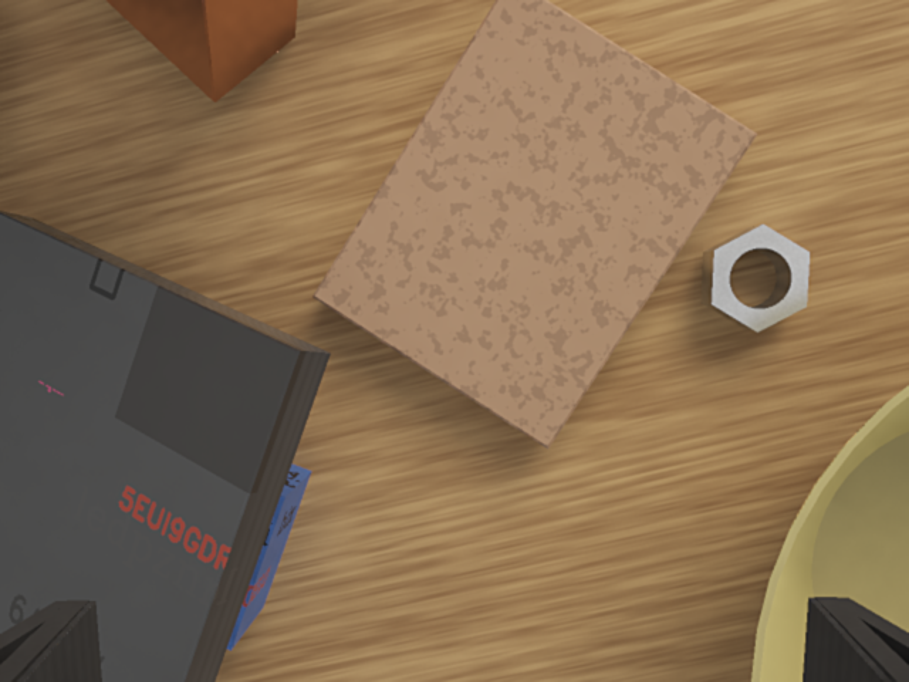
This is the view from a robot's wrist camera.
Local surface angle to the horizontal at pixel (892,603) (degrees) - 0 deg
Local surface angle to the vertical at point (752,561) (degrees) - 90 deg
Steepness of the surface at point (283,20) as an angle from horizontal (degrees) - 90 deg
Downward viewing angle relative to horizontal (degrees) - 84 deg
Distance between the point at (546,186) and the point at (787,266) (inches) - 3 inches
